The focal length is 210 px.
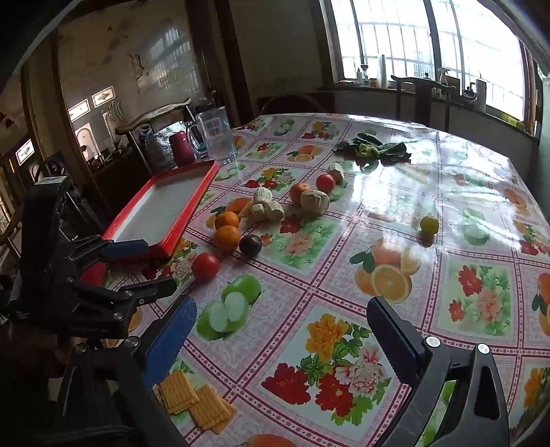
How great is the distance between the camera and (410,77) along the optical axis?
35.90 inches

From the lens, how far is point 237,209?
34.7 centimetres

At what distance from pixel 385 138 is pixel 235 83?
1756 millimetres

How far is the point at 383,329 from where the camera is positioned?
3.29 inches

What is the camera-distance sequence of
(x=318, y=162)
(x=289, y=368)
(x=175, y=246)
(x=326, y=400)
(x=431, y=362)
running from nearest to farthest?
(x=431, y=362), (x=326, y=400), (x=289, y=368), (x=175, y=246), (x=318, y=162)

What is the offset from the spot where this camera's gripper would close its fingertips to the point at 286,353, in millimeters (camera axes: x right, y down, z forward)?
(4, 66, 37)

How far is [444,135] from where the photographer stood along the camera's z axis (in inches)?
15.55

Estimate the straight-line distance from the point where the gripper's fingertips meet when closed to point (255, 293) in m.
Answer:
0.098

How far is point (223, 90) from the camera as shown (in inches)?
57.43

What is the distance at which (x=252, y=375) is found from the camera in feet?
0.503

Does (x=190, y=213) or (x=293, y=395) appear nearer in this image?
(x=293, y=395)

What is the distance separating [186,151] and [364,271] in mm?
672

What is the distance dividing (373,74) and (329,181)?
5.258 ft

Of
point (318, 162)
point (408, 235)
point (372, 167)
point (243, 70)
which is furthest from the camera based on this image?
point (243, 70)

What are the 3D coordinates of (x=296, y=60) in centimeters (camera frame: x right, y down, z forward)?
(13.7, -150.6, 134.4)

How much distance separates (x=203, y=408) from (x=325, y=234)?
24.1 centimetres

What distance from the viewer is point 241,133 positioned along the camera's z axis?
60.3 centimetres

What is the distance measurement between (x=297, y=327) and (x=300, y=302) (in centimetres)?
2.7

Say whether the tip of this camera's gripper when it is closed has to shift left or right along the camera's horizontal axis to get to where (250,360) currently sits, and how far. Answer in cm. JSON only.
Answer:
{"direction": "left", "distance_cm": 2.9}

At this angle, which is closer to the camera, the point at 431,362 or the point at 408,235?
the point at 431,362

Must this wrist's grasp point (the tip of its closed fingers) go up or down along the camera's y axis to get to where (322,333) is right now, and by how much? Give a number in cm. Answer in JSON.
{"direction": "down", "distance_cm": 5.1}

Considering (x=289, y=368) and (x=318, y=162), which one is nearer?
(x=289, y=368)

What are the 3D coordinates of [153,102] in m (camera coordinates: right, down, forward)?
(-1.066, -1.117, 1.266)

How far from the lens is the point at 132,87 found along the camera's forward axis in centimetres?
106.0

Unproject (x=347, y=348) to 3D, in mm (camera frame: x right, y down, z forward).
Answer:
(58, 98, 159)

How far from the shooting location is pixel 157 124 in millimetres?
767

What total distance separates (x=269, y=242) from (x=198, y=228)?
0.133 m
